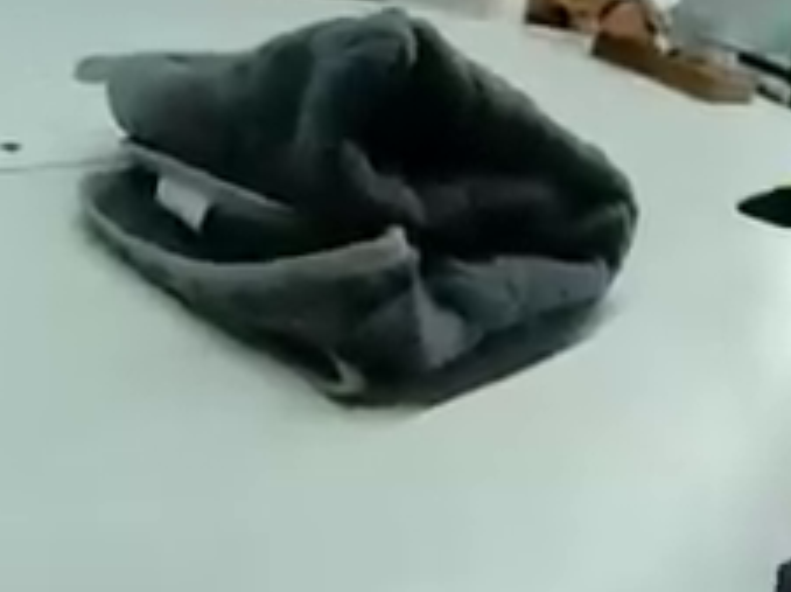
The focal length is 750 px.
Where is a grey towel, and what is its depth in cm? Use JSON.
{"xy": [344, 194], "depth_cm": 21.3}
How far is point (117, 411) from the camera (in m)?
0.19
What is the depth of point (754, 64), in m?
1.96
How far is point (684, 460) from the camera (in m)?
0.22
